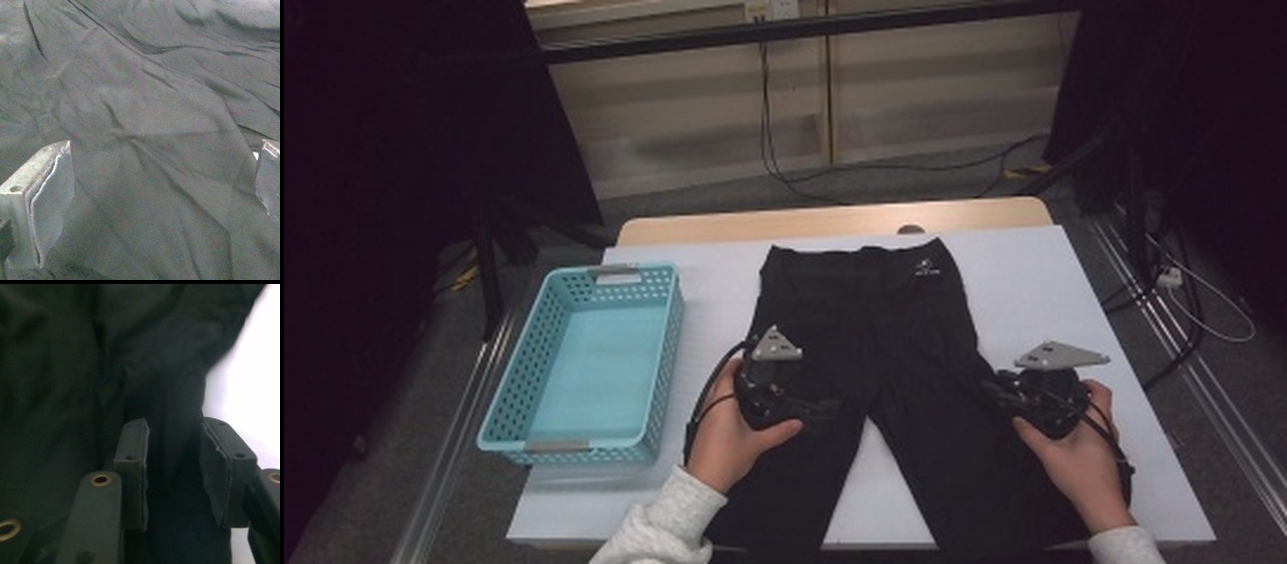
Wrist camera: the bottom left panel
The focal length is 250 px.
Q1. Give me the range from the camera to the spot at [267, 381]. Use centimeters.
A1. From where the picture was taken, the spot at [267, 381] is about 15.4 cm away.

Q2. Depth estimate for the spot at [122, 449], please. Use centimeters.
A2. The camera sees the spot at [122, 449] at a depth of 8.2 cm.

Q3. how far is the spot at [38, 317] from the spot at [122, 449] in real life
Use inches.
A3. The estimated distance from the spot at [38, 317] to the spot at [122, 449] is 4.9 in.

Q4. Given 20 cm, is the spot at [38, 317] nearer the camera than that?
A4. yep

